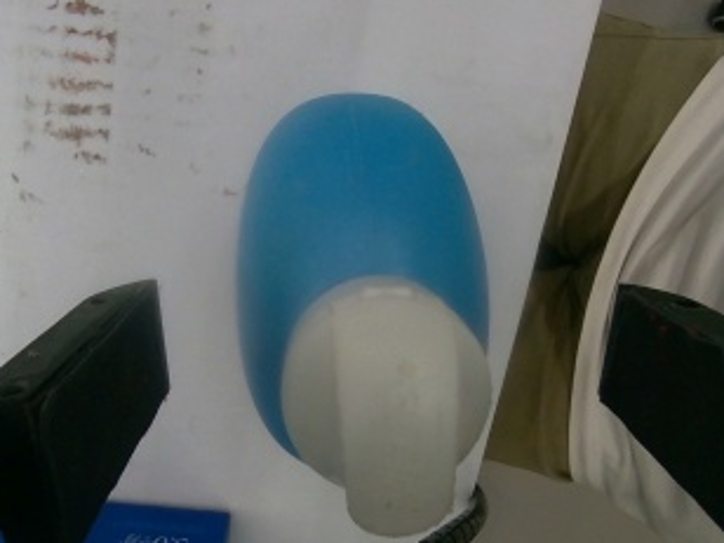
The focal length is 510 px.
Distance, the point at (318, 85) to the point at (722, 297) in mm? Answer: 283 millimeters.
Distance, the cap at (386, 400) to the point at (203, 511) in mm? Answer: 272 millimeters.
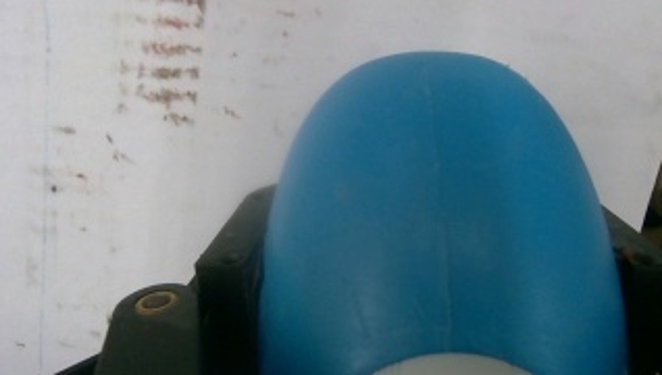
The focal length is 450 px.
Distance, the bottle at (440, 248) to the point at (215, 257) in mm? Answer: 38 millimeters.
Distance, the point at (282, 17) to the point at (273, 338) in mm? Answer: 182 millimeters.
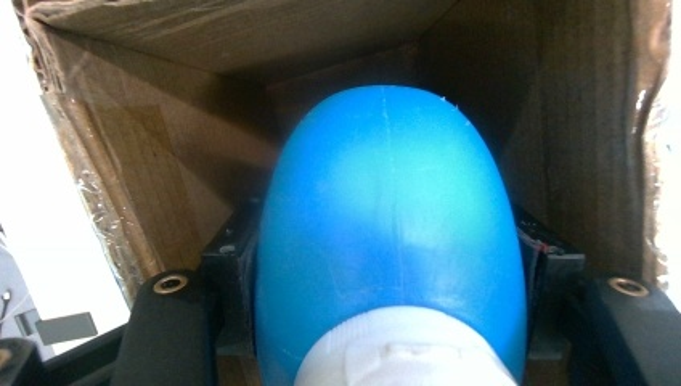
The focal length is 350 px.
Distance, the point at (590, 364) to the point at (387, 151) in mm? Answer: 56 millimeters.
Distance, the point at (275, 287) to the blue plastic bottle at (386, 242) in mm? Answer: 25 millimeters.
